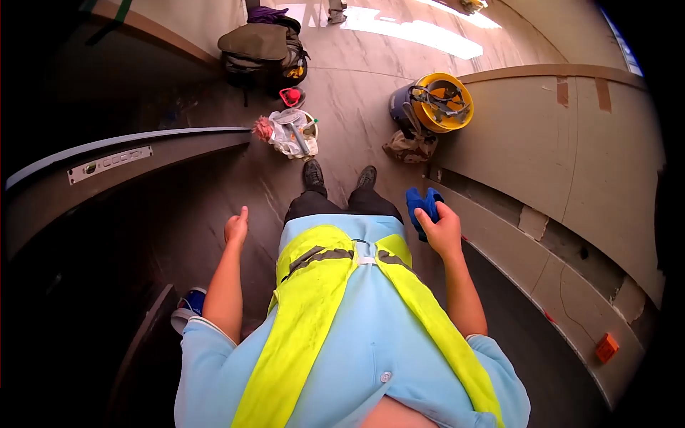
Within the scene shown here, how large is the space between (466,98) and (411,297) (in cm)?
82.0

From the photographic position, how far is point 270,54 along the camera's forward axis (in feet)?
2.043

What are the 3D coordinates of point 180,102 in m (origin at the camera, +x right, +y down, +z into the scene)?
(-0.891, -0.659, 0.874)

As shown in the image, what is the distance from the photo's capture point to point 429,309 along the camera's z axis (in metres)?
0.264

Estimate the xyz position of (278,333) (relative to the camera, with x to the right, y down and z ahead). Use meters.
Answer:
(-0.067, 0.131, 0.219)

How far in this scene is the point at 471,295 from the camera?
0.366m

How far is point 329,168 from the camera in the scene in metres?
1.223

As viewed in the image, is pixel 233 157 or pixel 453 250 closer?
pixel 453 250

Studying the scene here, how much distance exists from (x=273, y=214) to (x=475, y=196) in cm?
109.6

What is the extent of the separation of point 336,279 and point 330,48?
3.913 feet

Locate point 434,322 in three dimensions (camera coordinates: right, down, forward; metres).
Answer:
(0.124, 0.133, 0.238)

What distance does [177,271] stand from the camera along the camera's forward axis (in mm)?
1230

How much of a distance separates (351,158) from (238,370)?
116.2cm

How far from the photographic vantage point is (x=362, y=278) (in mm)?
314

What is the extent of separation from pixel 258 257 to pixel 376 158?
917 millimetres

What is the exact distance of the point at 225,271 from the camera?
413 mm

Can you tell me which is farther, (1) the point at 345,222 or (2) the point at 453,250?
(1) the point at 345,222

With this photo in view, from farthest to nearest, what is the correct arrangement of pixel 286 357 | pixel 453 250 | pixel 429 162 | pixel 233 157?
pixel 429 162 > pixel 233 157 > pixel 453 250 > pixel 286 357

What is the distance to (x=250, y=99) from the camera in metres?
1.000

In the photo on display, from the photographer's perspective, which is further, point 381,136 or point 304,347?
point 381,136

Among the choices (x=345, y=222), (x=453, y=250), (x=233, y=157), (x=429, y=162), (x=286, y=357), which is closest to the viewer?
(x=286, y=357)

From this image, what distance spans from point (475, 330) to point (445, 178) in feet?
3.161

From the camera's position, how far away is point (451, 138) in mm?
1030
